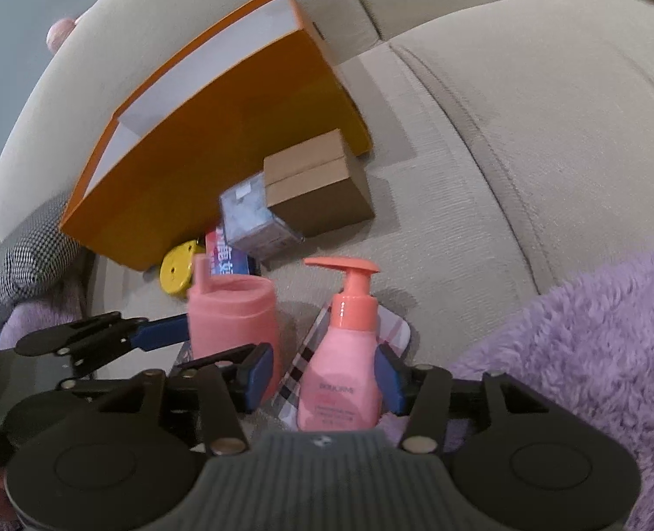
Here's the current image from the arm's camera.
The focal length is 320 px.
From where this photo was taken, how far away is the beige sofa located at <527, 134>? 226 millimeters
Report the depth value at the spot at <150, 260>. 357 millimeters
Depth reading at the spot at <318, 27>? 358 millimeters
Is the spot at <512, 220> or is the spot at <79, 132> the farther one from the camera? The spot at <79, 132>
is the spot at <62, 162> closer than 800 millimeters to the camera Yep
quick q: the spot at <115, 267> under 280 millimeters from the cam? Nope
